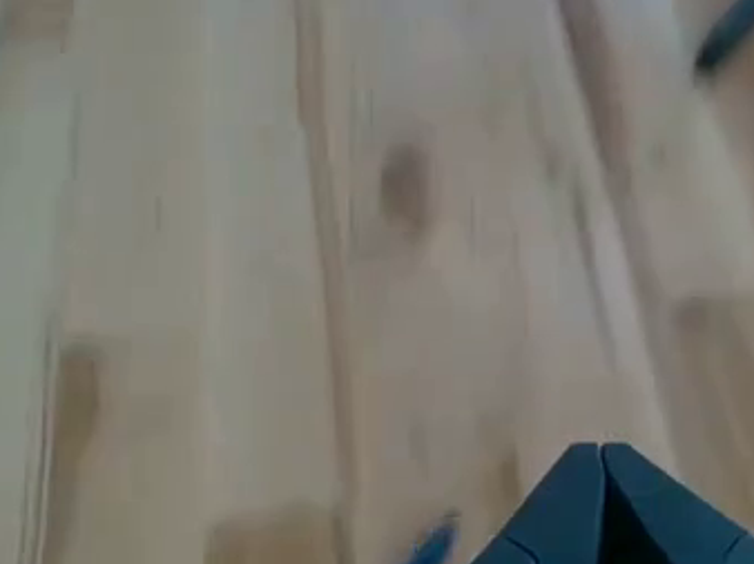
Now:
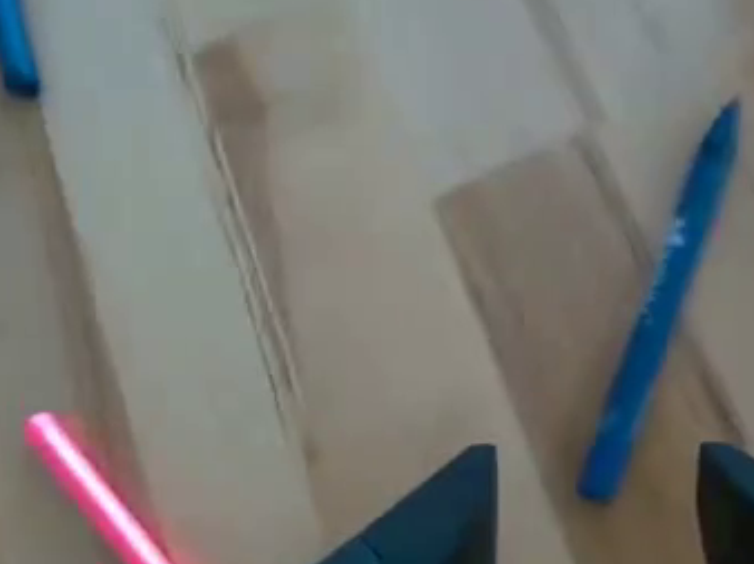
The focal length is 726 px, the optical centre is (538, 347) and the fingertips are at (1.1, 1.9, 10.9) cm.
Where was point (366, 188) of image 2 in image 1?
[156, 498]
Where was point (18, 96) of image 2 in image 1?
out of view
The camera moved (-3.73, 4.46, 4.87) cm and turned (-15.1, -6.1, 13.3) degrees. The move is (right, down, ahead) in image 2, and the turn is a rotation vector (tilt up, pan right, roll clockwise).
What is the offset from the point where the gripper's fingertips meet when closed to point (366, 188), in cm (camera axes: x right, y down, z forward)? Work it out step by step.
Match in image 1: (156, 498)
Lens distortion: small
Corrected for the turn = (156, 498) rotated by (15.1, 6.1, -13.3) degrees = (279, 372)
Disparity in y = 372 - 188 = 184 px
Pixels from centre = 372 - 347 = 25 px
Depth = (focal length * move down - pixels from centre * move ahead) / disparity = (726 * 4.46 - 25 * 4.87) / 184 = (3237.96 - 121.75) / 184 = 3116.21 / 184 = 16.9 cm
Right of the camera = (x - centre x) * depth / focal length = (366 - 538) * 16.9 / 726 = -4.0 cm
Down from the camera = (y - centre y) * depth / focal length = (188 - 347) * 16.9 / 726 = -3.7 cm
Offset = (right, down, depth) - fingertips = (-4.0, -3.7, 16.9) - (1.1, 1.9, 10.9) = (-5.1, -5.6, 6.0) cm
Between the fingers? no
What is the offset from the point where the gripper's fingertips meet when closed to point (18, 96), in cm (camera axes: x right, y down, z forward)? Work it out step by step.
Match in image 1: out of view, so can't triangulate
Depth by eye: about 18.3 cm
Right of the camera: about -13.3 cm
Down from the camera: about -6.4 cm
Offset = (right, down, depth) - fingertips = (-13.3, -6.4, 18.3) - (1.1, 1.9, 10.9) = (-14.4, -8.3, 7.4) cm
Between the fingers? no
